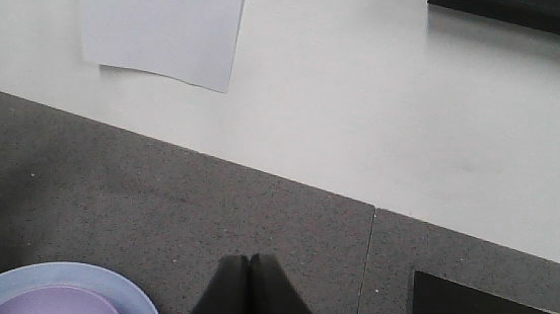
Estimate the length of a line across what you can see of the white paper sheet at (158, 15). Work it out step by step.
True size ~ 21.2 cm
Opposite edges: (81, 15), (239, 15)
Size in the image = 239 - 81 = 158 px
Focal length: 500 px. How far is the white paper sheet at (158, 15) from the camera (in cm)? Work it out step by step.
Distance from the camera = focal length * true size / size in the image = 500 * 21.2 / 158 = 67.1 cm
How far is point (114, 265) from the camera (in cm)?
58.3
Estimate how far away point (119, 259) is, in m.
0.590
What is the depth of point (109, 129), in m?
0.790
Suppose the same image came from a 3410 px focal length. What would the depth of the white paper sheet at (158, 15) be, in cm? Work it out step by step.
Distance from the camera = focal length * true size / size in the image = 3410 * 21.2 / 158 = 457.5 cm
